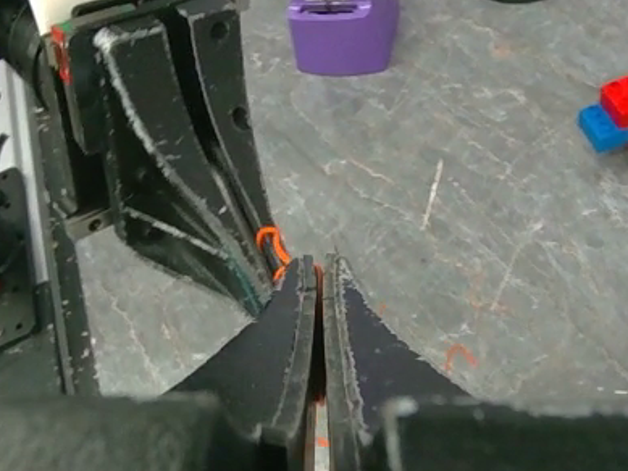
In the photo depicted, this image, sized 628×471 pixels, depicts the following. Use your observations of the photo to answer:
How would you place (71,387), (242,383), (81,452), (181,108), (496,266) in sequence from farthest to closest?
(71,387), (496,266), (181,108), (242,383), (81,452)

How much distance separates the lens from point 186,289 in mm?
599

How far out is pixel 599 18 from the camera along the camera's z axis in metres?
0.63

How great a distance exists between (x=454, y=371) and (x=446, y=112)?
241 millimetres

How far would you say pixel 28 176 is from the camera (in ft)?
2.33

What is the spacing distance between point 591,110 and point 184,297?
363 millimetres

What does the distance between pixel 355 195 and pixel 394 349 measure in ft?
1.68

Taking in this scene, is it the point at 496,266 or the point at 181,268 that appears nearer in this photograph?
the point at 181,268

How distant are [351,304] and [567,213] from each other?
0.47 metres

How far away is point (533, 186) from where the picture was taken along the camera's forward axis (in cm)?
56.4

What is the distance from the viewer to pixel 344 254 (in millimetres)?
578

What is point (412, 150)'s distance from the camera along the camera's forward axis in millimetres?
611

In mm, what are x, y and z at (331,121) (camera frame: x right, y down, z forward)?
(17, -108, 652)

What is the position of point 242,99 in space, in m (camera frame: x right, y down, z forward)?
(-0.026, -0.051, 0.257)

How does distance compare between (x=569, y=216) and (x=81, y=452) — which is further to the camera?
(x=569, y=216)

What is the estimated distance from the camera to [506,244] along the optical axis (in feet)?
1.78

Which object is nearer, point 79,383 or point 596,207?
point 596,207

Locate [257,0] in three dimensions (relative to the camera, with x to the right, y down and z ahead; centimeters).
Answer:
(-6.3, -26.4, 76.7)

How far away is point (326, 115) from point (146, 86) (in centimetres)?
43.7

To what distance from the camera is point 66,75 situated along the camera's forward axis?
0.23 m

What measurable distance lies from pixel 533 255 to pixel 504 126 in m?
0.13

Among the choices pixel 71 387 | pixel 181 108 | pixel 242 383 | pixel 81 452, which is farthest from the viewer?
pixel 71 387

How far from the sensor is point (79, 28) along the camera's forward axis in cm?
22.2
